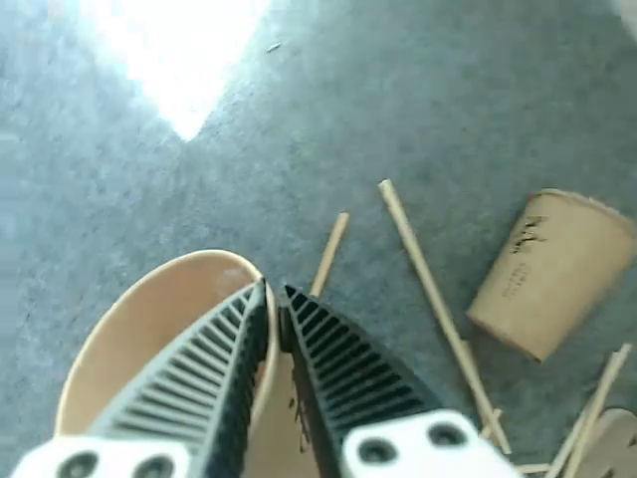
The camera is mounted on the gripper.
**What distance is the spot at 328,163 from the camera at, in mm?**
I'd say 290 mm.

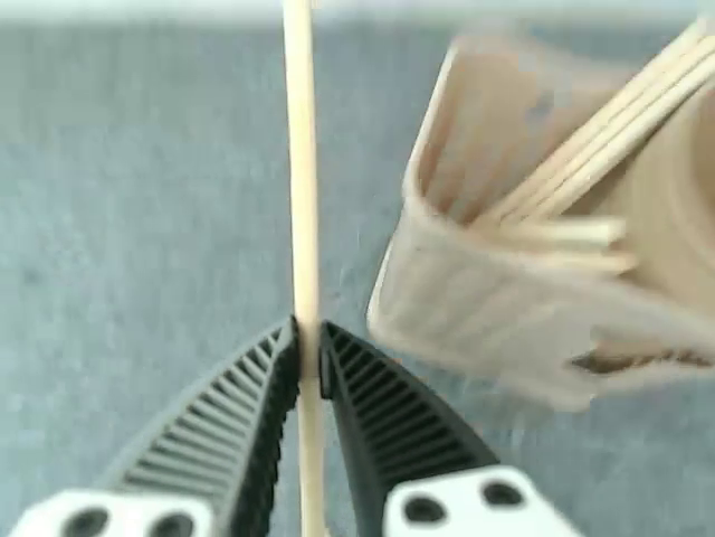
**What distance is the spot at 623,455 from the camera at, in mm?**
I'd say 279 mm.

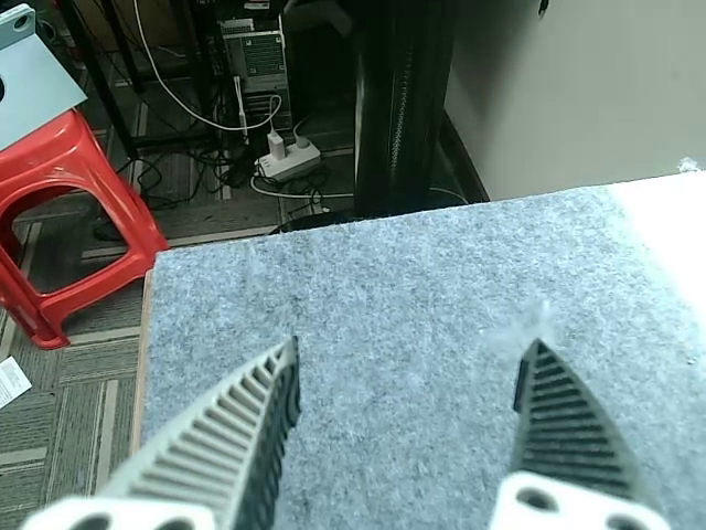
**What distance is the spot at 72,373 from the camera at, in mm?**
I'd say 1124 mm.

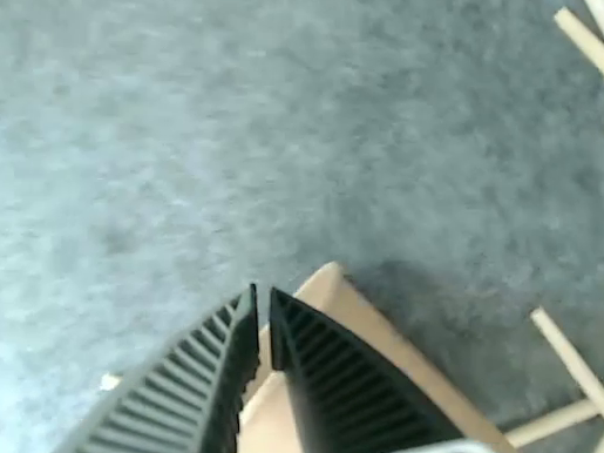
**What distance is the spot at 453,78 from the camera at, in mm?**
I'd say 168 mm.

